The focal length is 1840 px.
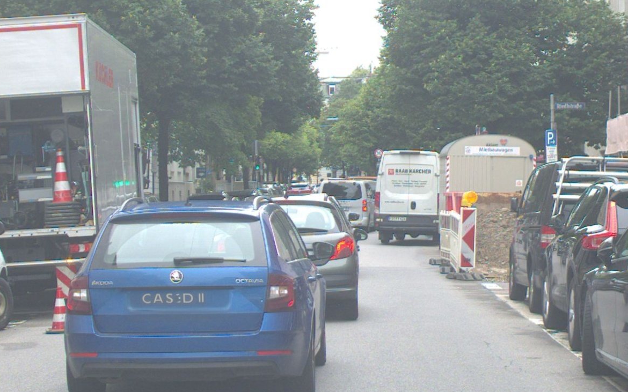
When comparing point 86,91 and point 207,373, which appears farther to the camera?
point 86,91

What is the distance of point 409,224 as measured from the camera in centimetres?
5149

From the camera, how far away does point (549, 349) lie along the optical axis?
694 inches

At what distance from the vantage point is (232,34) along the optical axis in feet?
147

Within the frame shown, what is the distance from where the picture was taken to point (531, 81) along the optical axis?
186 ft

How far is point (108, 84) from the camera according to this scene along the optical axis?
79.5 feet

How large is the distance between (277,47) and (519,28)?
27.0 ft

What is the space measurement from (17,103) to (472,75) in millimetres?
30916

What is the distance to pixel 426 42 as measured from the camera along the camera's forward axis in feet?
189

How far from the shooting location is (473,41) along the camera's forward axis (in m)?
56.4

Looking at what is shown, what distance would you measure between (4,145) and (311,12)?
28.3 meters

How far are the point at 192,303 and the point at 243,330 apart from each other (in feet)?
1.23

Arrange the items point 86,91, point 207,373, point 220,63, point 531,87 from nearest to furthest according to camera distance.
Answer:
point 207,373
point 86,91
point 220,63
point 531,87

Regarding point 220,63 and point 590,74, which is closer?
point 220,63

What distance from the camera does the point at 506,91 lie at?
5578 cm

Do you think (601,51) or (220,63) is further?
(601,51)

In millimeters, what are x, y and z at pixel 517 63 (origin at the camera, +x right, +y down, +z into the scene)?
(6205, -4036, 56258)

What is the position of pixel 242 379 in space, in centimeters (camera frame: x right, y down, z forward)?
(-47, 120, 1208)

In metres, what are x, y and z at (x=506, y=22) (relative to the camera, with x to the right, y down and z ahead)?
(6.11, -5.45, 58.22)

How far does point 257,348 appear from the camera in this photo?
1197cm

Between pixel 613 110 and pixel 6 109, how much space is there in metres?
34.2

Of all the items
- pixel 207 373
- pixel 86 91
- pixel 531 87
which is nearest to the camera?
pixel 207 373

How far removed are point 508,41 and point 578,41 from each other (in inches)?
97.0
